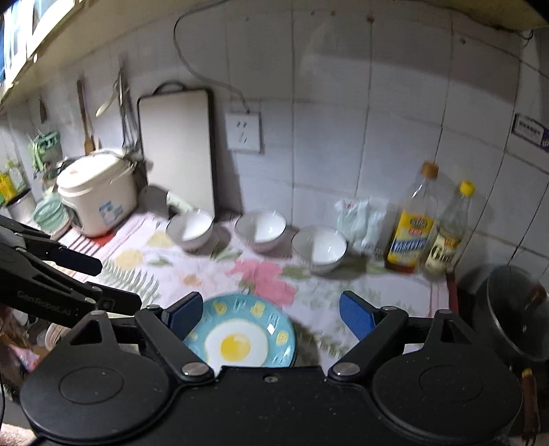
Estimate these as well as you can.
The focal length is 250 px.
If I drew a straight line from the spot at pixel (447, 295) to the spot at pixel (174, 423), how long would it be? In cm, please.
62 cm
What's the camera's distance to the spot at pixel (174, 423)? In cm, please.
4 cm
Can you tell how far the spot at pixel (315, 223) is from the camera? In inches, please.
25 in
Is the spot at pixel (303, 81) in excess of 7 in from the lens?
yes
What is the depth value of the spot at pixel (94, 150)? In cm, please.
81 cm
